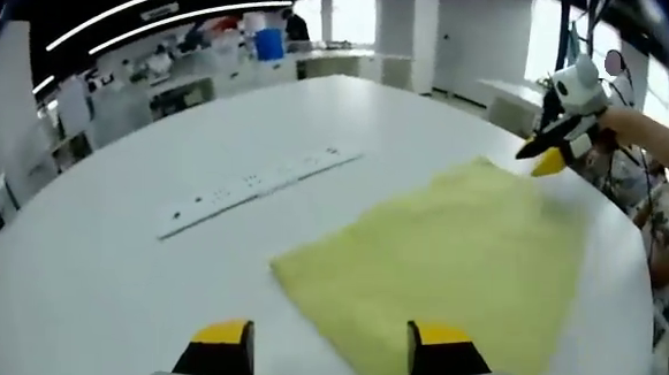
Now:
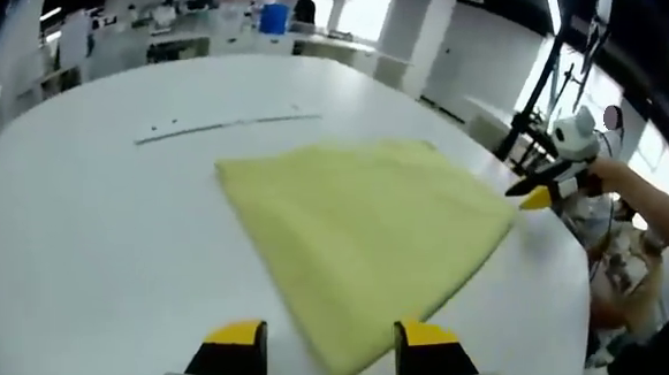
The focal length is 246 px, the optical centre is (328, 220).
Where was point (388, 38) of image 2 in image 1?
[385, 37]
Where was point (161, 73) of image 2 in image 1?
[169, 130]
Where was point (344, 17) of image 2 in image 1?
[336, 26]
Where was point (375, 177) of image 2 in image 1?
[450, 230]
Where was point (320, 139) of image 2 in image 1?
[375, 190]
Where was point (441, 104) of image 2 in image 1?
[454, 91]
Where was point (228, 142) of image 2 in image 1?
[271, 219]
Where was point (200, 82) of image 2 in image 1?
[214, 136]
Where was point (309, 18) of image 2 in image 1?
[303, 35]
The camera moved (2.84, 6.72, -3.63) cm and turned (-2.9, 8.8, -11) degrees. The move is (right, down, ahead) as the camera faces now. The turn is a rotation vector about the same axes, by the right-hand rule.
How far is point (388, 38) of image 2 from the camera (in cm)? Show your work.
In image 1: (385, 37)
Lens distortion: too large to triangulate
Depth ≈ 348.5 cm
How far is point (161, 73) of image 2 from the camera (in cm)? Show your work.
In image 1: (169, 130)
Lens distortion: too large to triangulate
Depth ≈ 45.6 cm
